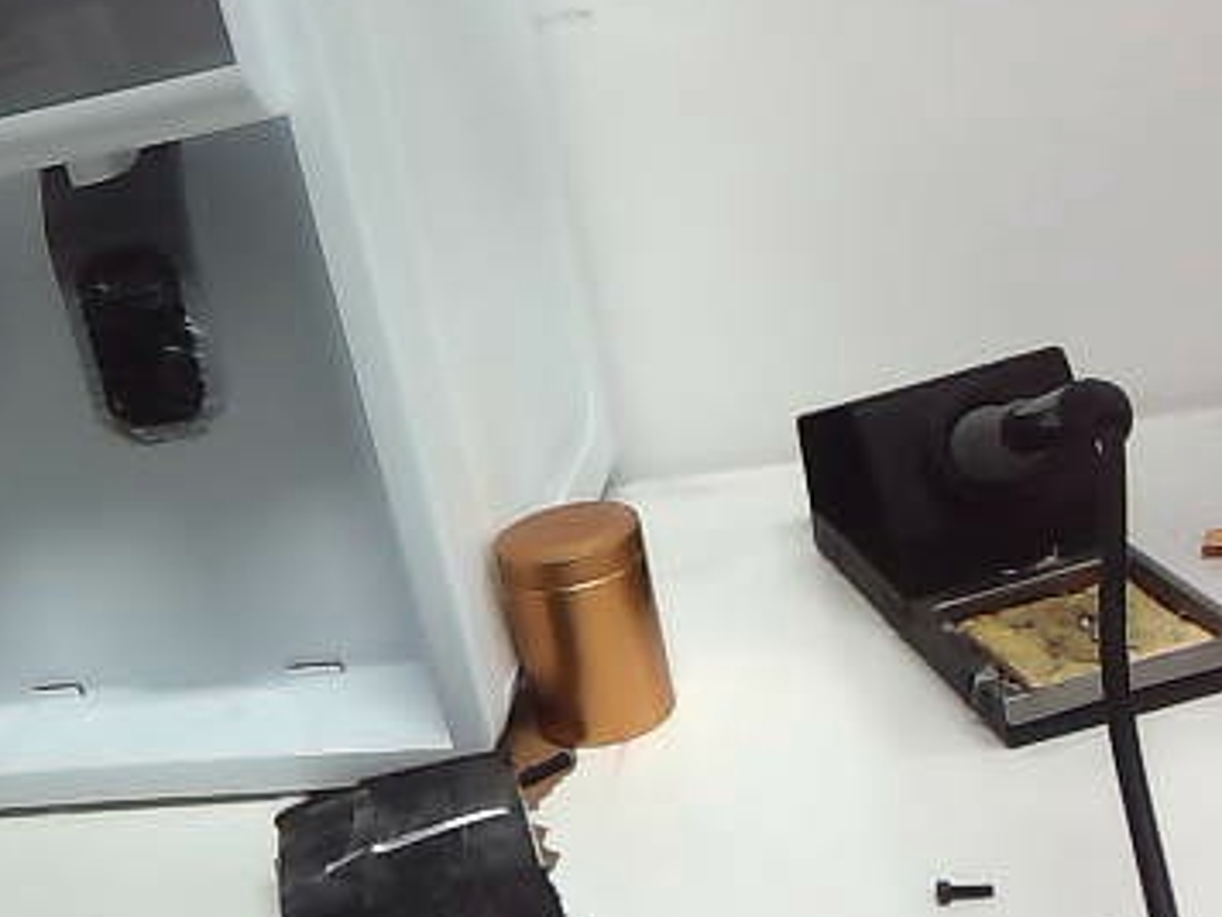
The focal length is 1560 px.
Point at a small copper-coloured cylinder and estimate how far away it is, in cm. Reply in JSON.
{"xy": [568, 558], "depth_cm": 45.4}
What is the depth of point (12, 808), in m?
0.53
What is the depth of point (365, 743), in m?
0.48
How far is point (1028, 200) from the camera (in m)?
0.59
